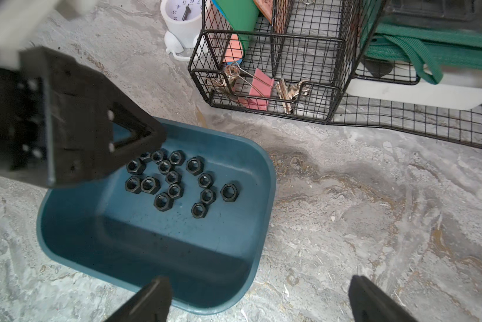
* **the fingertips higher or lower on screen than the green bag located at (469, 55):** lower
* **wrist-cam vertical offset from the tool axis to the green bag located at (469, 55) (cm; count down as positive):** -9.8
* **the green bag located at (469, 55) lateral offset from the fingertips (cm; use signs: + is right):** 19.0
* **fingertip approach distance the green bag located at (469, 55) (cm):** 14.7
